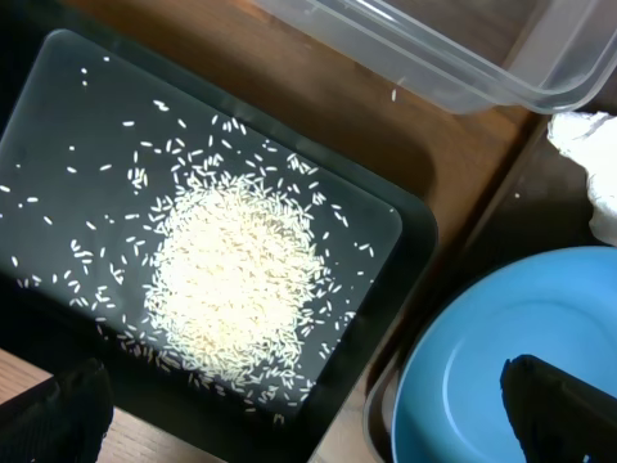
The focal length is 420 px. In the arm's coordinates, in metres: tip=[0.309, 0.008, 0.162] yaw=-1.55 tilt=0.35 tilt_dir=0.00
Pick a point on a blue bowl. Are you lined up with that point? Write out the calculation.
Blue bowl: at (599, 309)
Spot straight below the gripper: (300, 256)
Offset right in the image ≈ 0.187 m
Offset up in the image ≈ -0.031 m
Image right, in the arm's axes = (cos(yaw), sin(yaw)) = (cos(-1.55), sin(-1.55)) = (0.021, -1.000)
Image up, in the arm's axes = (-sin(yaw), cos(yaw)) = (1.000, 0.021)
Move = offset right * image right + offset up * image up = 0.187 * (0.021, -1.000) + (-0.031) * (1.000, 0.021) = (-0.027, -0.188) m
New position = tip + move = (0.309, 0.008) + (-0.027, -0.188) = (0.282, -0.180) m
Length of the move = sqrt((-0.027)^2 + (-0.188)^2) = 0.190 m
Lined up (within 0.02 m)? 0.190 >= 0.02, so no
